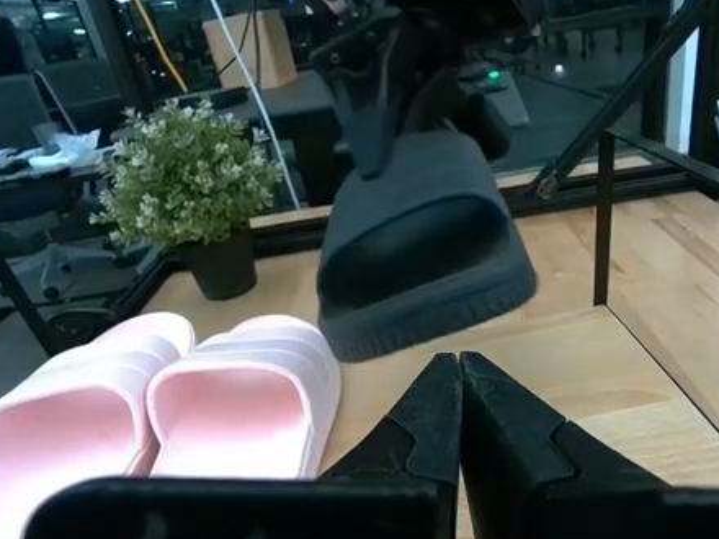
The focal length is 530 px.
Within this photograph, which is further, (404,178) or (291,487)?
(404,178)

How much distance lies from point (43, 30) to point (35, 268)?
1.398 m

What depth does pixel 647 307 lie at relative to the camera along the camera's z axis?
1.508 feet

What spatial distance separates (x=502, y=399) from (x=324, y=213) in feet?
2.453

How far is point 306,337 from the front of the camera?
0.345 metres

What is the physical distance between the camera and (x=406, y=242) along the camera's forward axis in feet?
0.673

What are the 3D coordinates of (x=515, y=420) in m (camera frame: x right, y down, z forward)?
(0.022, 0.021, 0.072)

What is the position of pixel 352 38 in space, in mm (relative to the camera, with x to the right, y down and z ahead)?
(-3, -116, 269)

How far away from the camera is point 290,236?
0.758 meters

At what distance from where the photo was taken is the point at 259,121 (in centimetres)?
100.2

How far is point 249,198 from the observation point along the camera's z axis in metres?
0.571

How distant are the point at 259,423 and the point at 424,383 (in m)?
0.234

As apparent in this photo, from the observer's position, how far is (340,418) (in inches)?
13.53

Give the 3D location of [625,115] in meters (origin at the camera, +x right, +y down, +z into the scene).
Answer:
(0.351, -0.204, 0.670)

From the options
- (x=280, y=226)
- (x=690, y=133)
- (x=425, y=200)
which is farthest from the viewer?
(x=280, y=226)

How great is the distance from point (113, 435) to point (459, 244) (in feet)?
0.759

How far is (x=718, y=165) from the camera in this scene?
2.108ft

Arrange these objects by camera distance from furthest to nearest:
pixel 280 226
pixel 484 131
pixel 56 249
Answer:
pixel 56 249, pixel 280 226, pixel 484 131

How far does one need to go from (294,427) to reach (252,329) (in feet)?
0.288

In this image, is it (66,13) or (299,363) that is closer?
(299,363)

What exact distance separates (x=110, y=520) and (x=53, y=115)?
304.8cm

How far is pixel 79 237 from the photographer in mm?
3615
